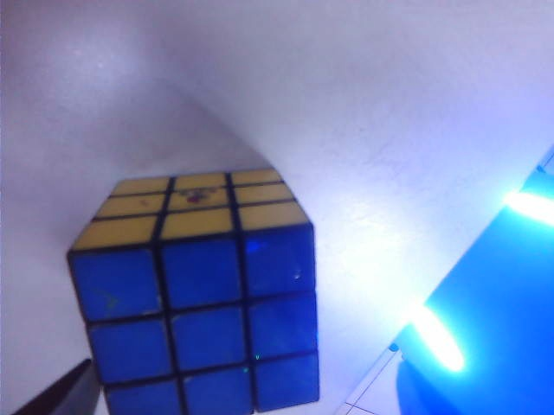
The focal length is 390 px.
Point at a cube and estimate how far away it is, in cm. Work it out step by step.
Location: (193, 267)
Opposite edges: (79, 305), (314, 287)
Size in the image = √((314 − 79)² + (305 − 287)²) = 236 px
True size ≈ 5.7 cm
Depth = focal length × true size ÷ size in the image = 390 × 5.7 ÷ 236 = 9.4 cm
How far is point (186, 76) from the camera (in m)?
0.132
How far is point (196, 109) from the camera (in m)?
0.137
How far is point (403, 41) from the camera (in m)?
0.142
